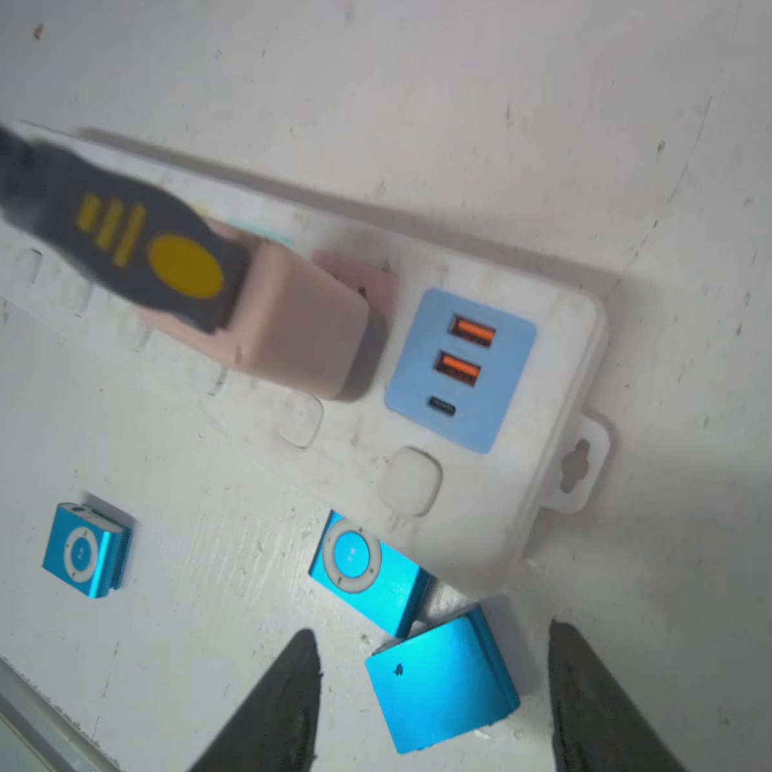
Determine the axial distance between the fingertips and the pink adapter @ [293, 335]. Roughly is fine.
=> 3 cm
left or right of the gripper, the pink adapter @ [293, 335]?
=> left
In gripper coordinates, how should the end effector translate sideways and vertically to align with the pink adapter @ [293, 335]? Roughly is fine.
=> left by 3 cm, up by 6 cm
